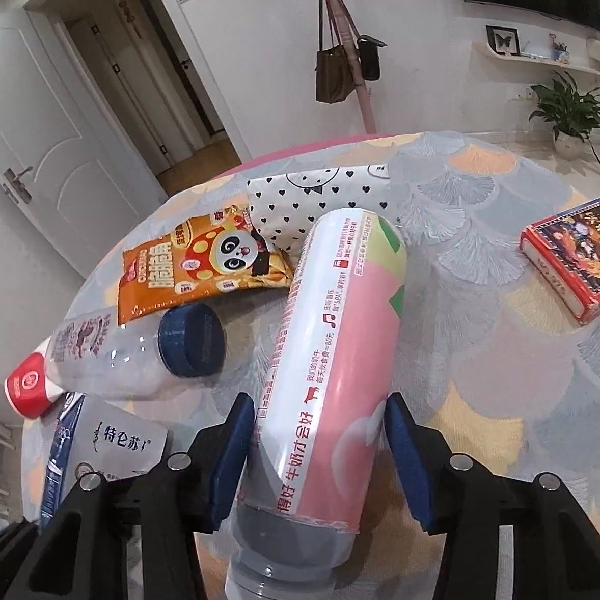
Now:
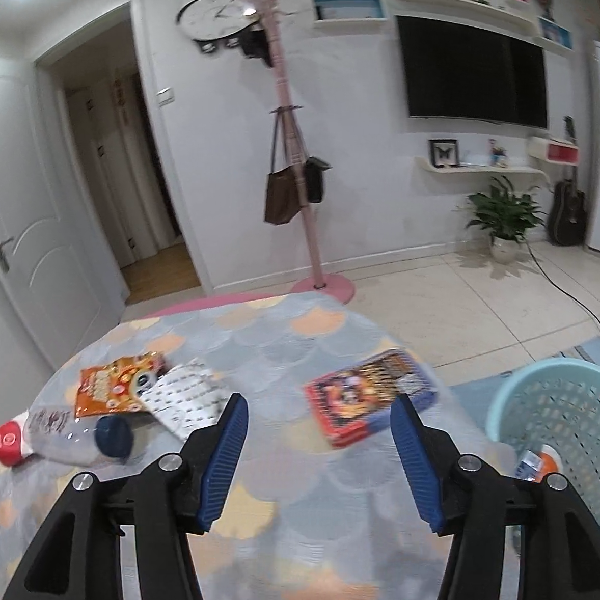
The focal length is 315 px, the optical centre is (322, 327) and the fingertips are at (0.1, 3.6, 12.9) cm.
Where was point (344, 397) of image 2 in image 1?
[584, 248]
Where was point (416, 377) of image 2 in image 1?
out of view
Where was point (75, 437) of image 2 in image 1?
[122, 355]
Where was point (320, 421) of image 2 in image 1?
[551, 284]
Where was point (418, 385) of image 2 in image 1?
out of view
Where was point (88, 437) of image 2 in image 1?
[146, 350]
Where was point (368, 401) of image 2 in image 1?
out of view
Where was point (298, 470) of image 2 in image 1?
[540, 361]
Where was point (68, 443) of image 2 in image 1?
[113, 366]
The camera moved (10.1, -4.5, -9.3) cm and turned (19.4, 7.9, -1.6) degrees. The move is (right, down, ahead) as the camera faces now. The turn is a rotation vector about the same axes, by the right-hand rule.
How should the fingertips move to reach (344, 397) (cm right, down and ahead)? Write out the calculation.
Match in image 1: (584, 248)
Lens distortion: too large to triangulate
Depth by eye ~ 23.5 cm
Right of the camera = (x - centre x) * depth / focal length = (344 - 322) * 23.5 / 315 = 1.6 cm
Down from the camera = (y - centre y) * depth / focal length = (397 - 327) * 23.5 / 315 = 5.2 cm
From the fingertips = (right, down, depth) - fingertips = (1.6, 5.2, 23.5) - (0.1, 3.6, 12.9) = (1.5, 1.6, 10.6) cm
Would closing now pinch that exact spot? no
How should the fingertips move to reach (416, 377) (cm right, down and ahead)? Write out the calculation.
Match in image 1: out of view, so can't triangulate
Depth by eye ~ 23.5 cm
Right of the camera ~ 7.3 cm
Down from the camera ~ 3.9 cm
From the fingertips = (right, down, depth) - fingertips = (7.3, 3.9, 23.5) - (0.1, 3.6, 12.9) = (7.2, 0.3, 10.6) cm
Would closing now pinch that exact spot? no
